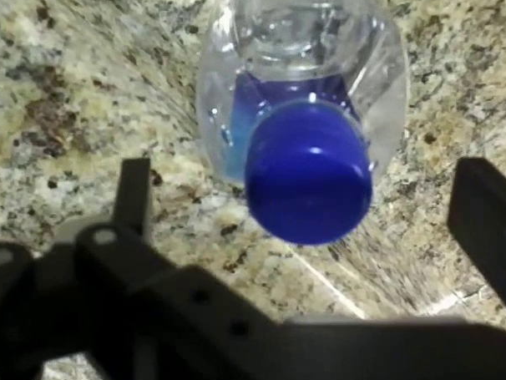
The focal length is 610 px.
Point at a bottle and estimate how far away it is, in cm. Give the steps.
Pixel: (297, 43)
Edges: (200, 62), (404, 119)
Span in the image = sqrt((404 - 200)**2 + (119 - 62)**2) = 212 px
Physical span ~ 6.8 cm
Distance from the camera = focal length * physical span / span in the image = 610 * 6.8 / 212 = 19.6 cm
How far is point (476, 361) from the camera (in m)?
0.087
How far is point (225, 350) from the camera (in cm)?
8.1
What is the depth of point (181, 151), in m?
0.219
